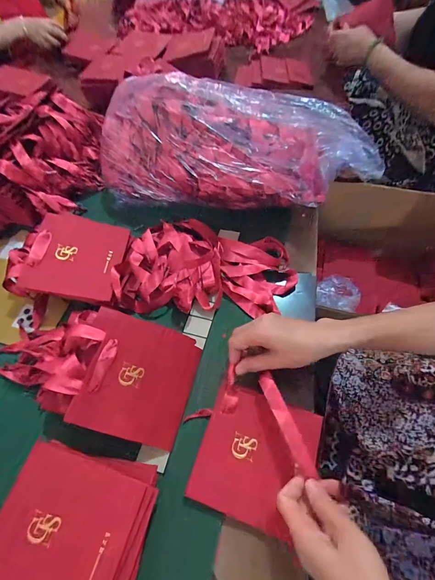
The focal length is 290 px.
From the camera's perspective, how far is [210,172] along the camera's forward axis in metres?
0.462

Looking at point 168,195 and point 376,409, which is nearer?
point 376,409

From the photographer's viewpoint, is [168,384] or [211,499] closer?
[211,499]

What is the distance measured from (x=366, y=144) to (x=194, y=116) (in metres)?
0.285

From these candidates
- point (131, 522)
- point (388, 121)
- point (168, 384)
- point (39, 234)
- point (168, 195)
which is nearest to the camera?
point (131, 522)

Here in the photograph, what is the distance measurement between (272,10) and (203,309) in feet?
3.356

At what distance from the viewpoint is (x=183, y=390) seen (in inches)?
15.60

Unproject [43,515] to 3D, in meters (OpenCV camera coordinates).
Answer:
(-0.185, 0.240, 0.307)

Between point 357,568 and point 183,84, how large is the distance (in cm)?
62.0

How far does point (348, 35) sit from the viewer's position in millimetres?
669

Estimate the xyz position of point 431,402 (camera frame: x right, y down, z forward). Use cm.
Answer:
(31.1, 16.4, 42.0)

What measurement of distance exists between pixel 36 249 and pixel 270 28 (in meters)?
1.037

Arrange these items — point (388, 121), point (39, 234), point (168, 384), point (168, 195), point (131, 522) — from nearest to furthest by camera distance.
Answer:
1. point (131, 522)
2. point (168, 384)
3. point (39, 234)
4. point (168, 195)
5. point (388, 121)

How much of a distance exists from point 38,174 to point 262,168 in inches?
16.25

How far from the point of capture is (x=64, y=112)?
594 millimetres

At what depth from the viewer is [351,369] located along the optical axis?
1.673 feet

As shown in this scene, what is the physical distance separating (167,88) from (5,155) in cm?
33.2

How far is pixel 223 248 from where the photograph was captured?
0.504 m

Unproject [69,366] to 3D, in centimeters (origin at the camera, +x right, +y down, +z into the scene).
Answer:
(-17.4, 9.1, 34.1)

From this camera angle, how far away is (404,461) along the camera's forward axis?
403 mm

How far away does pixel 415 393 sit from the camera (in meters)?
0.437

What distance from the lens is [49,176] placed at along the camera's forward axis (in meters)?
0.550

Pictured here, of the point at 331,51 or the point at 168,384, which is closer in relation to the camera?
the point at 168,384
